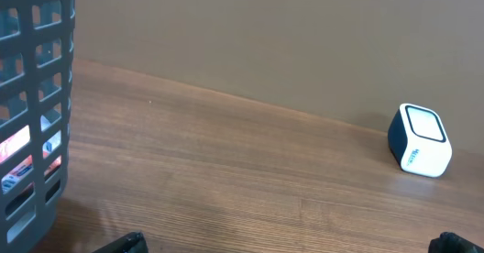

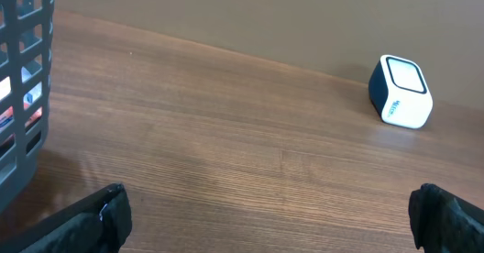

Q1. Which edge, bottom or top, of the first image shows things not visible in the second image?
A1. top

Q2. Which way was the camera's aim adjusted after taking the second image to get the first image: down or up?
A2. up

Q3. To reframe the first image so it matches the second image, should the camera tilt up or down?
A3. down

